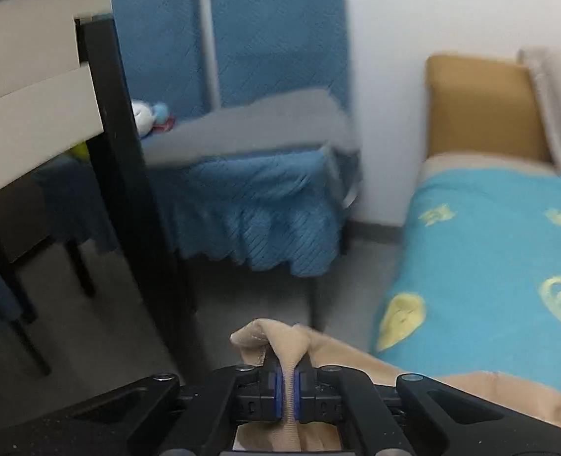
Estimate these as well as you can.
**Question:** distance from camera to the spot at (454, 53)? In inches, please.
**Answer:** 28.7

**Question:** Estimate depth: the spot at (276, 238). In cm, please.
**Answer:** 69.1

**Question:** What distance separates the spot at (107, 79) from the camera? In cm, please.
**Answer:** 32.8

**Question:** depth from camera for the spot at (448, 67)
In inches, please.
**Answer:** 27.0

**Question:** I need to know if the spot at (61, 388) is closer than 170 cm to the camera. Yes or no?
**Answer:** Yes.

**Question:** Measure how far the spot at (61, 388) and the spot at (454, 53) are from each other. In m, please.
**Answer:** 1.235

